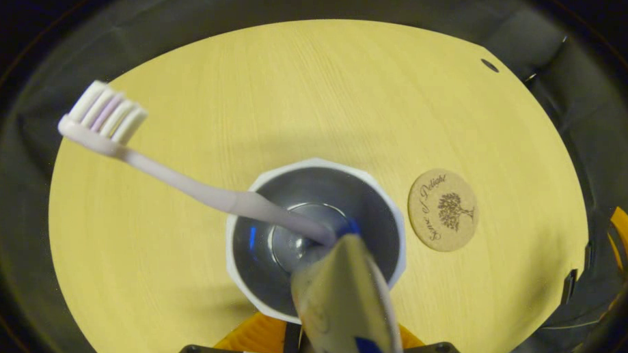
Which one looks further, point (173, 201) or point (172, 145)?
point (172, 145)

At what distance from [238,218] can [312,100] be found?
220mm

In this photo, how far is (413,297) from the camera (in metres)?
0.18

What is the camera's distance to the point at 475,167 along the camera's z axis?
239 millimetres

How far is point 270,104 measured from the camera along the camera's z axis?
0.854ft

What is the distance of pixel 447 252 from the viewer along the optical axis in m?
0.20

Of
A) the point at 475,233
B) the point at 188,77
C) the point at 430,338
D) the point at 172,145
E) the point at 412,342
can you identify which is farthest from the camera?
the point at 188,77

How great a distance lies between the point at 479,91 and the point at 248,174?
0.45m

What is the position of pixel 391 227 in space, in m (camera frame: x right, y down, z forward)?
(0.039, 0.029, 0.102)

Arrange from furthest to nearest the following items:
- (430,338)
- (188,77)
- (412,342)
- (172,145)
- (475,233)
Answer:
(188,77)
(172,145)
(475,233)
(430,338)
(412,342)

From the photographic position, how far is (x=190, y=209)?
0.20 m

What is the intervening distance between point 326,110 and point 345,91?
5.1 cm

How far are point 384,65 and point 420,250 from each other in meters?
0.32

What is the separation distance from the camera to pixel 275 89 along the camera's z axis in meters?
0.27

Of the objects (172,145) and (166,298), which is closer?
(166,298)

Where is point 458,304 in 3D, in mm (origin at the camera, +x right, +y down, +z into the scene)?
(176, 165, 170)

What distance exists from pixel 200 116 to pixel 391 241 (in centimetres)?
27.7

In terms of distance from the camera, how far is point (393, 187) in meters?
0.22

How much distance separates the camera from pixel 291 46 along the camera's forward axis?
31.6 cm

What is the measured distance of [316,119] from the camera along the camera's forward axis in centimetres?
25.2

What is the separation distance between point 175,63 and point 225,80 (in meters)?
0.17

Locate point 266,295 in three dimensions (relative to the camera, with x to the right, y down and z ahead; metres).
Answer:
(-0.024, 0.066, 0.090)
